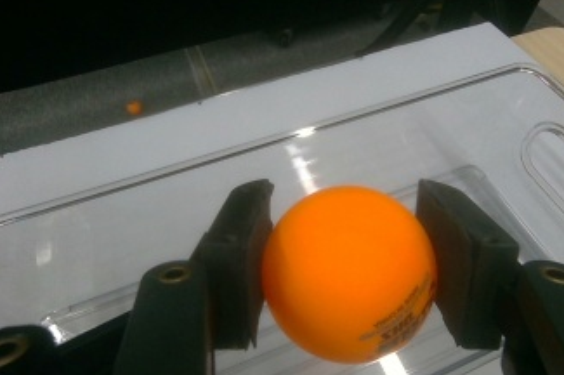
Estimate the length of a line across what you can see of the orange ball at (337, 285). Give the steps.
Physical span ≈ 3.9 cm
Edges: (288, 335), (411, 212)
Apparent span = √((411 − 288)² + (335 − 212)²) = 174 px
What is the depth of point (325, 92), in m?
0.270
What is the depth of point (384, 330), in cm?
7.6
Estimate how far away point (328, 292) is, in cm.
7.6
